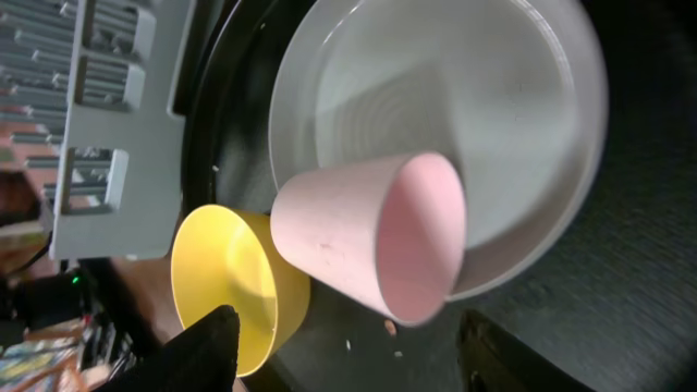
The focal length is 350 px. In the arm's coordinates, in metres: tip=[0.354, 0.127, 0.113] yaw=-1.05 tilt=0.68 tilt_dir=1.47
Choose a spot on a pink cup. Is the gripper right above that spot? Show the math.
Pink cup: at (370, 240)
Spot straight below the gripper: (461, 253)
Error right in the image ~ -0.015 m
Error up in the image ~ 0.016 m
Image right, in the arm's axes = (cos(yaw), sin(yaw)) = (cos(-1.05), sin(-1.05)) = (0.498, -0.867)
Image up, in the arm's axes = (-sin(yaw), cos(yaw)) = (0.867, 0.498)
Move = error right * image right + error up * image up = -0.015 * (0.498, -0.867) + 0.016 * (0.867, 0.498) = (0.006, 0.021) m
Target = tip + move = (0.354, 0.127) + (0.006, 0.021) = (0.360, 0.148) m
Length of the move = sqrt(0.006**2 + 0.021**2) = 0.022 m
Lined up (within 0.02 m)? 0.022 >= 0.02, so no
